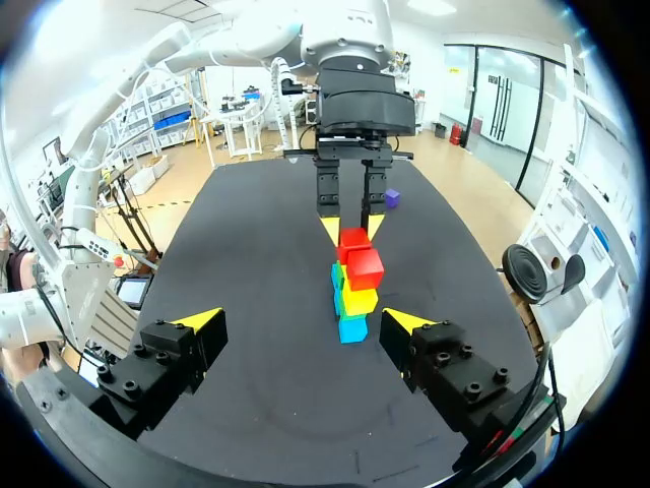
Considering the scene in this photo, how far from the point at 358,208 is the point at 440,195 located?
0.869 ft

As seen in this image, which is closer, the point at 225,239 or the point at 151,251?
the point at 225,239

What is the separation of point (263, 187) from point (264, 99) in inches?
152.11

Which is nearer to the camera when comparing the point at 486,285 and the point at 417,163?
the point at 486,285

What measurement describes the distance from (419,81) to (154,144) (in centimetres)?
580.1

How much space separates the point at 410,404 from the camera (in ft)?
0.591

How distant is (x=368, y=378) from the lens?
0.215 metres

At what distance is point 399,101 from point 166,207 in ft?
8.010

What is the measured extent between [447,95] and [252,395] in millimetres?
5743

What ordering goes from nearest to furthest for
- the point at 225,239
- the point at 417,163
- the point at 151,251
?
1. the point at 225,239
2. the point at 151,251
3. the point at 417,163

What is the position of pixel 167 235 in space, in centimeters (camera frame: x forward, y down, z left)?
(159.5, -1.3, 127.7)

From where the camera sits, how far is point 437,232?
0.406 meters

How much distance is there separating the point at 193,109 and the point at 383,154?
4.542m

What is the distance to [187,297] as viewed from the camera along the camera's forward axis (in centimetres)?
30.3

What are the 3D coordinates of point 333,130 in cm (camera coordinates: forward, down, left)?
(15.2, -8.2, -1.7)

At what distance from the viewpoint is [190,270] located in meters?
0.344

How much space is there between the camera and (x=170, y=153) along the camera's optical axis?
3384 millimetres

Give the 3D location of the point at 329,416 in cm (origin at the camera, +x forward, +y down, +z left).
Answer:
(18.1, 20.5, -2.1)

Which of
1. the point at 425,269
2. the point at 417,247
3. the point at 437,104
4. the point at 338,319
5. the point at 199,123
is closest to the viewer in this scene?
the point at 338,319

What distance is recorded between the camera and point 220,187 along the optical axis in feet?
1.833

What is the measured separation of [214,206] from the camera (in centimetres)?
49.0

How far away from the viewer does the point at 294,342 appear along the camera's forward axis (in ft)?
0.845
